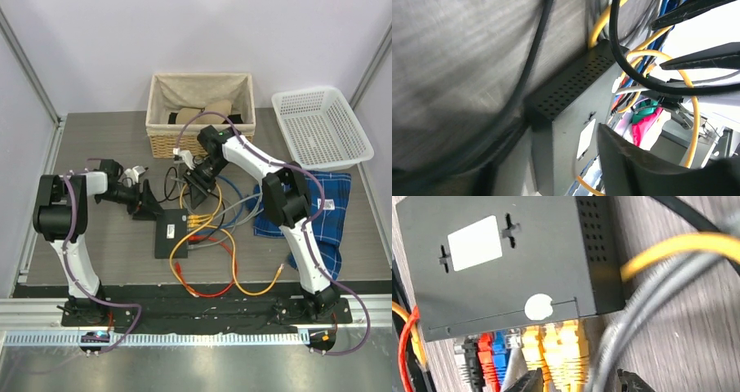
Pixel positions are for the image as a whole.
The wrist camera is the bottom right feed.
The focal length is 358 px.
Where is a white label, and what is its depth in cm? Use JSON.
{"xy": [474, 242], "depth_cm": 20.3}
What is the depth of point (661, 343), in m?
0.180
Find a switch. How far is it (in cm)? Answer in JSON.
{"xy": [503, 245], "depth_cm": 19.0}
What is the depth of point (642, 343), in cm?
18.7
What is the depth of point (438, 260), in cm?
22.7
